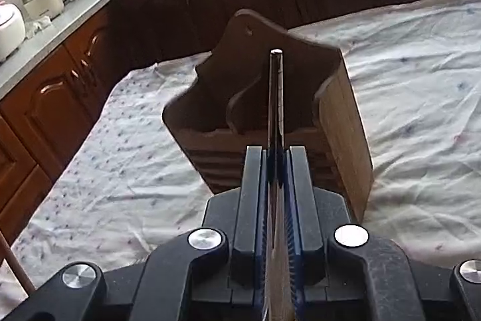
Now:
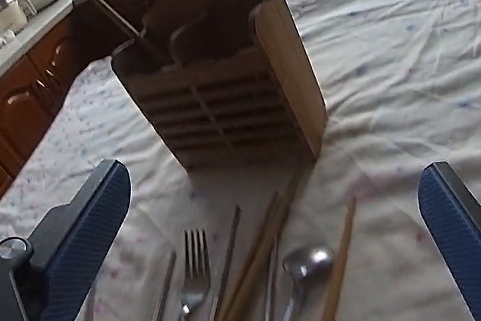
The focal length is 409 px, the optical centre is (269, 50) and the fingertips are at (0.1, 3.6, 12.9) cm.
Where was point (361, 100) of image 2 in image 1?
[407, 164]
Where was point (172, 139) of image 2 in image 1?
[217, 188]
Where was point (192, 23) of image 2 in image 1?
[250, 86]
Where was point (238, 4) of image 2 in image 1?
[297, 72]
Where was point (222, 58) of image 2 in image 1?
[280, 133]
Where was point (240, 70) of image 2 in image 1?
[297, 145]
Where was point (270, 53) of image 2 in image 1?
[329, 134]
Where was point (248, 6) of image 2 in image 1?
[311, 83]
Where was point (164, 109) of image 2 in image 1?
[213, 165]
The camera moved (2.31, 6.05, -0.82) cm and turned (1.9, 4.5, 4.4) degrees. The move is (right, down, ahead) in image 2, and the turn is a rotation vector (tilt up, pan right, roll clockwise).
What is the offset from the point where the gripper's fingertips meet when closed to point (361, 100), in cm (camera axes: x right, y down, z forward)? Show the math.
Same point in image 1: (407, 164)
Lens distortion: too large to triangulate
Depth ≈ 35.2 cm
Right of the camera = (x - centre x) · depth / focal length = (361 - 269) · 35.2 / 409 = 7.9 cm
Down from the camera = (y - centre y) · depth / focal length = (100 - 50) · 35.2 / 409 = 4.3 cm
Offset = (right, down, depth) - fingertips = (7.9, 4.3, 35.2) - (0.1, 3.6, 12.9) = (7.8, 0.7, 22.3) cm
If I closed now, would that point be between the fingertips? no
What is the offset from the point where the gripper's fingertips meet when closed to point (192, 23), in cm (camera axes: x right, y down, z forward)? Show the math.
Same point in image 1: (250, 86)
Lens distortion: small
Corrected for the turn = (250, 86) rotated by (-1.9, -4.5, -4.4) degrees = (221, 103)
Disparity in y = 103 - 23 = 80 px
Pixels from centre = 103 - 50 = 53 px
Depth = (focal length · move down - pixels from centre · move ahead) / disparity = (409 · 6.05 - 53 · (-0.82)) / 80 = (2474.45 - (-43.46)) / 80 = 2517.91 / 80 = 31.5 cm
Right of the camera = (x - centre x) · depth / focal length = (192 - 269) · 31.5 / 409 = -5.9 cm
Down from the camera = (y - centre y) · depth / focal length = (23 - 50) · 31.5 / 409 = -2.1 cm
Offset = (right, down, depth) - fingertips = (-5.9, -2.1, 31.5) - (0.1, 3.6, 12.9) = (-6.0, -5.7, 18.6) cm
If I closed now, would that point be between the fingertips? no
